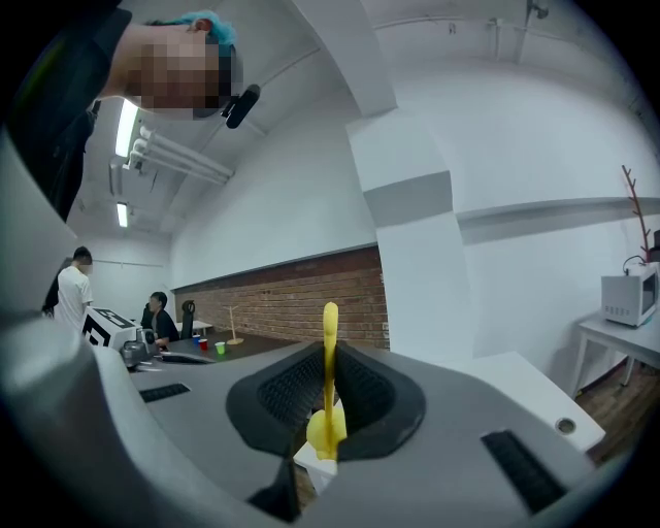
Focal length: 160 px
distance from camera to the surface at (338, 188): 0.97m
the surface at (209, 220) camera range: 1.88m
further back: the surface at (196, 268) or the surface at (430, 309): the surface at (196, 268)
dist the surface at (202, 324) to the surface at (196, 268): 0.89m
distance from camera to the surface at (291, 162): 1.21m
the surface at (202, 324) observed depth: 1.97m
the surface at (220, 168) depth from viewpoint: 1.59m
